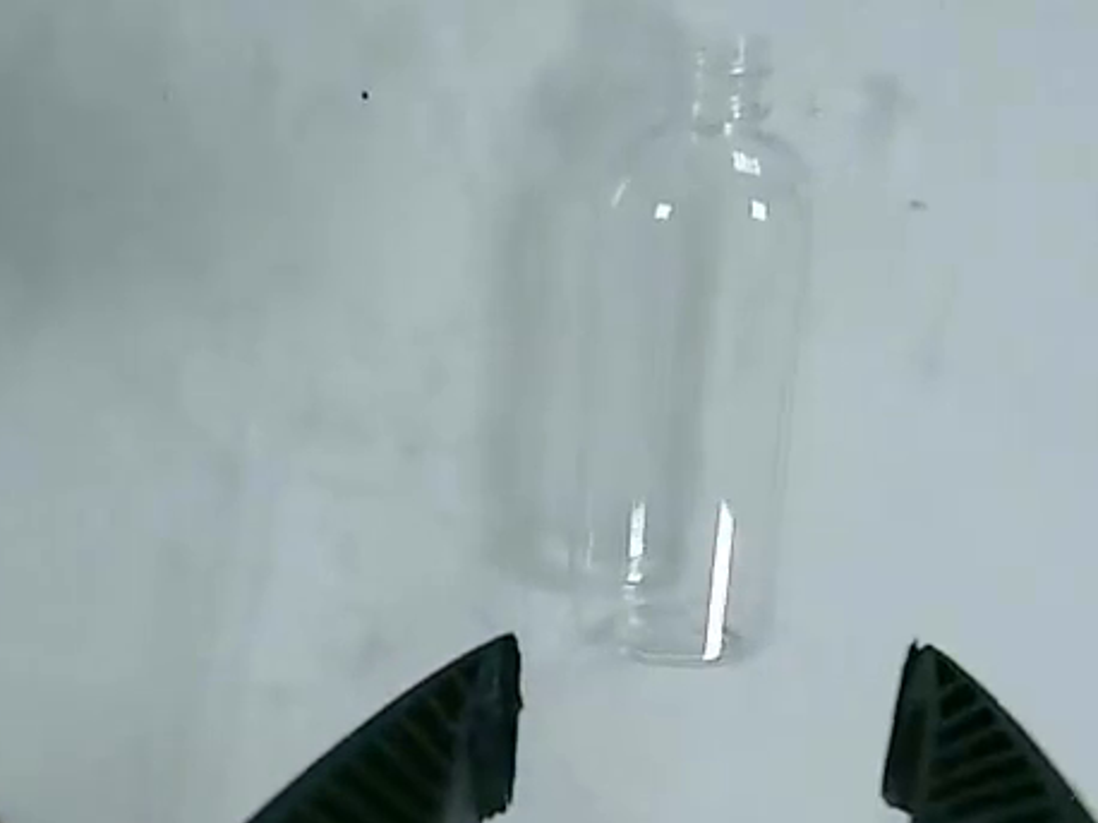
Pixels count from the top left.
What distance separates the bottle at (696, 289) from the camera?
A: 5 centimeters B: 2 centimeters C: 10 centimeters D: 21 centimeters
D
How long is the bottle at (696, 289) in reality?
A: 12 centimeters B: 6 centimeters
A
